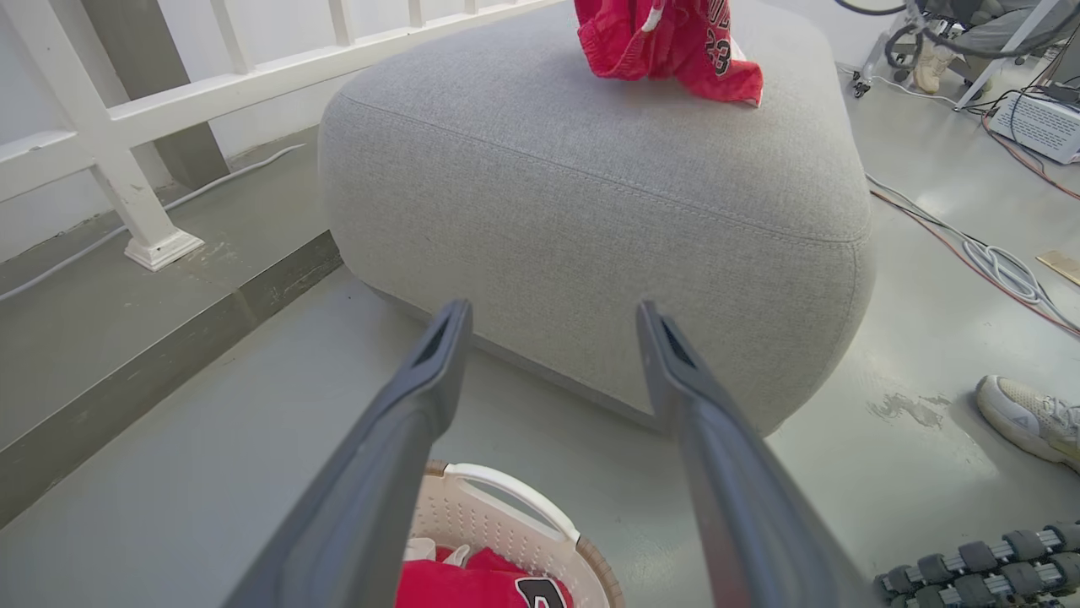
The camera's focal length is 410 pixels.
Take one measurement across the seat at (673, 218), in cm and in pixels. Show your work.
Physical span ≈ 49.6 cm
Opposite edges: (329, 223), (870, 216)
Apparent span = √((870 - 329)² + (223 - 216)²) = 541 px
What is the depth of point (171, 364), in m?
0.463
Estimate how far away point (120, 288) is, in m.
0.488
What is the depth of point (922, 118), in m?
1.592
